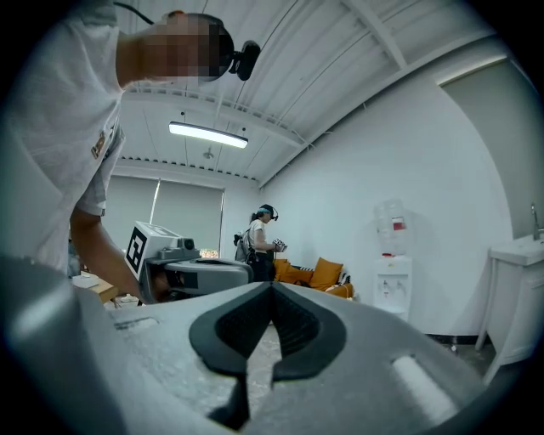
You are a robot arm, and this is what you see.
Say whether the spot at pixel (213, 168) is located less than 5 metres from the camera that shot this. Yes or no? yes
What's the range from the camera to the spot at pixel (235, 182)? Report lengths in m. 3.42 metres
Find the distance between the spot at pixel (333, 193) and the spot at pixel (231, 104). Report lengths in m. 1.99 metres
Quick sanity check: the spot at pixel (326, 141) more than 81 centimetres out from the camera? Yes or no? yes
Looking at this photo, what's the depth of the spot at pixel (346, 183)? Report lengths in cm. 154 centimetres
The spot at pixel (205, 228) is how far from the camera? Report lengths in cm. 299 centimetres
